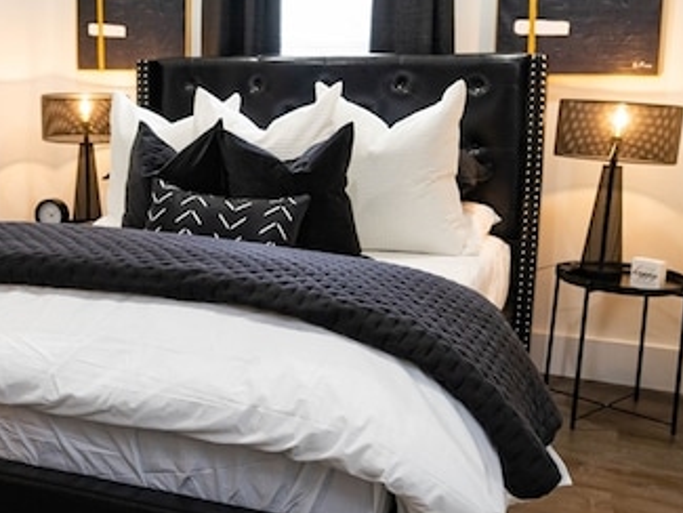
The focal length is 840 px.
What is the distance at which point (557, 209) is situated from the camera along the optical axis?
3.68 meters

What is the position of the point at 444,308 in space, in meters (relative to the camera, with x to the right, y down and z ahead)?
(0.22, 0.11, 1.79)

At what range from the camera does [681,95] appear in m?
3.47

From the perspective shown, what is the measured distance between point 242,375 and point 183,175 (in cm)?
137

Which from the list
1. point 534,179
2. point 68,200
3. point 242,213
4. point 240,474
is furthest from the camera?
point 68,200

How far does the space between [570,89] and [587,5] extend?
1.12 feet

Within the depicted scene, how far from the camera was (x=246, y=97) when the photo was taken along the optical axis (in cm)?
369

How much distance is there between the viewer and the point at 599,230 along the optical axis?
337 centimetres

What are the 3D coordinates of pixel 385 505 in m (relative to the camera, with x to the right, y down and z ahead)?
(0.08, 0.45, 1.52)

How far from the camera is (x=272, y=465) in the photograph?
1553 mm

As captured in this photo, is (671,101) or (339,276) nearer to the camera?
(339,276)

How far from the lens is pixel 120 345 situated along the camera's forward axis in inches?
63.1

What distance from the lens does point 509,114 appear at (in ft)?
10.9

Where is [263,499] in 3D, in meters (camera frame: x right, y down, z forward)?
(-0.15, 0.46, 1.57)

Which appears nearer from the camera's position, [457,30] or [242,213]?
[242,213]

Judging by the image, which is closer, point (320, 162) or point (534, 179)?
point (320, 162)

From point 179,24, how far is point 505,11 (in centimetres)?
157

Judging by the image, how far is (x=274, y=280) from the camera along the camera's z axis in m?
1.70

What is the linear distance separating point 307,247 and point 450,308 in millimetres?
816

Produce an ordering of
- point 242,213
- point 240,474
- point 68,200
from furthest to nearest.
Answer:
point 68,200
point 242,213
point 240,474

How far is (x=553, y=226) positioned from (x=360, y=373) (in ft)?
7.84

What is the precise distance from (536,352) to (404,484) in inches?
98.9

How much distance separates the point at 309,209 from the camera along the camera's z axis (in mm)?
2576
